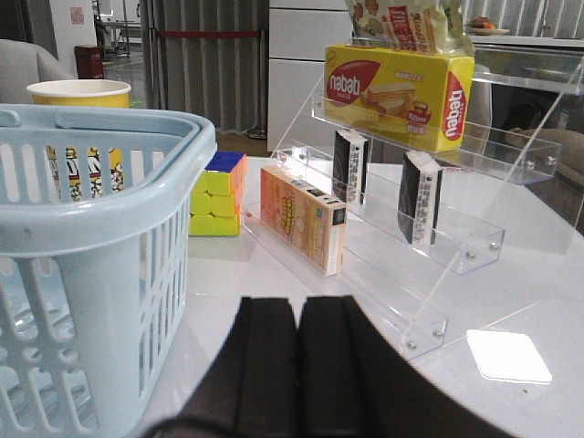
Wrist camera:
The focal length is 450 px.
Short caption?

Basket and snacks on a table

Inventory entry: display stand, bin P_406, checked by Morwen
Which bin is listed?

P_406

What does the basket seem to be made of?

It seems to be made of plastic.

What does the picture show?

A dark gripper faces a white table holding a pale blue basket, a colourful cube and a clear tiered stand with small boxes and snack packages.

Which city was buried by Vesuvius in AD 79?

Pompeii was buried by the eruption of Vesuvius.

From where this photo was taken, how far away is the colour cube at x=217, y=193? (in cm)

56.0 centimetres.

